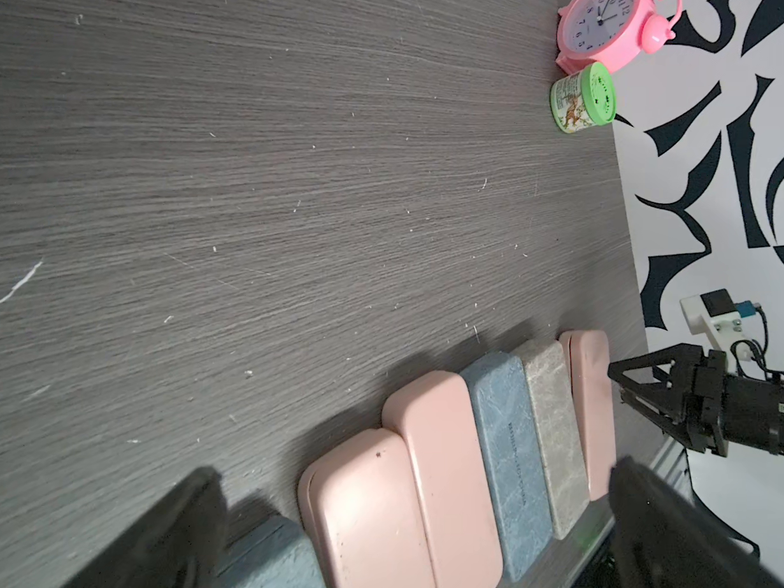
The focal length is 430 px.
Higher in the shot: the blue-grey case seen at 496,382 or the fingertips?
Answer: the blue-grey case seen at 496,382
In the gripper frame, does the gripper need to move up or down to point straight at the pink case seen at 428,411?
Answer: down
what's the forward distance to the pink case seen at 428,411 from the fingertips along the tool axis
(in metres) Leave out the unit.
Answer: 0.160
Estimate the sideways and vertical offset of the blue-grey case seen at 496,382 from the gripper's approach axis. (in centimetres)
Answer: right by 7.1, down by 16.2
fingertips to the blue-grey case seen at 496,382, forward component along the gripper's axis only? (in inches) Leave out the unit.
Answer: 8.1
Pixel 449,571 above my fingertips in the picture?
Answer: no
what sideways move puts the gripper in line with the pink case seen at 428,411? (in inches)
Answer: right by 0.5
